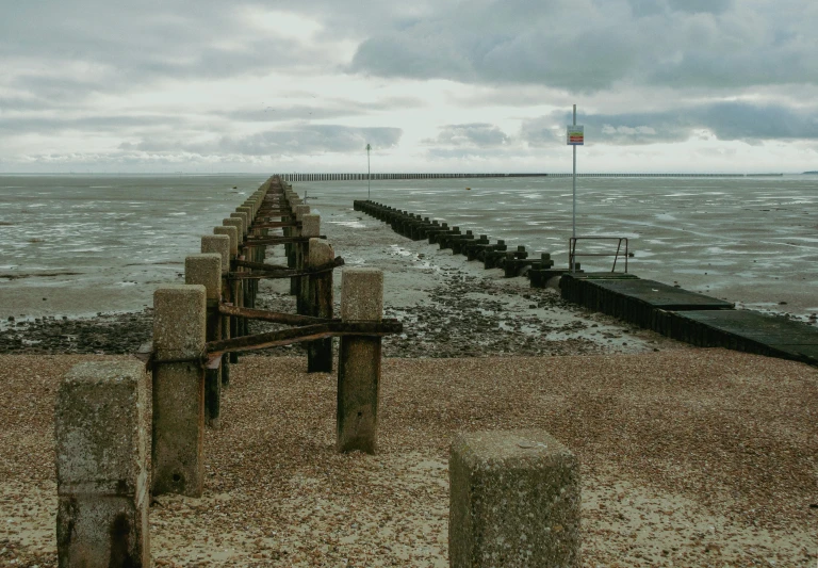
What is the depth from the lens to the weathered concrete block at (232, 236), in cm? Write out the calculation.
Edge pixels: (214, 226), (235, 256)
True size across the line of sight ≈ 39.9 cm
Apparent size = √((235 − 214)² + (256 − 226)²) = 37 px
Focal length ≈ 840 px
Distance = focal length × true size / apparent size = 840 × 39.9 / 37 = 905.8 cm
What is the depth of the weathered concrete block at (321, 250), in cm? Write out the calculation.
Edge pixels: (318, 237), (318, 266)
True size across the line of sight ≈ 28.5 cm
Apparent size = 266 − 237 = 29 px
Distance = focal length × true size / apparent size = 840 × 28.5 / 29 = 825.5 cm
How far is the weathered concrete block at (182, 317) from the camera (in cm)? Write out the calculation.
Edge pixels: (179, 285), (179, 357)
True size across the line of sight ≈ 36.5 cm
Apparent size = 357 − 285 = 72 px
Distance = focal length × true size / apparent size = 840 × 36.5 / 72 = 425.8 cm
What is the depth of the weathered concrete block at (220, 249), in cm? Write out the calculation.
Edge pixels: (222, 234), (222, 274)
True size across the line of sight ≈ 34.6 cm
Apparent size = 274 − 234 = 40 px
Distance = focal length × true size / apparent size = 840 × 34.6 / 40 = 726.6 cm
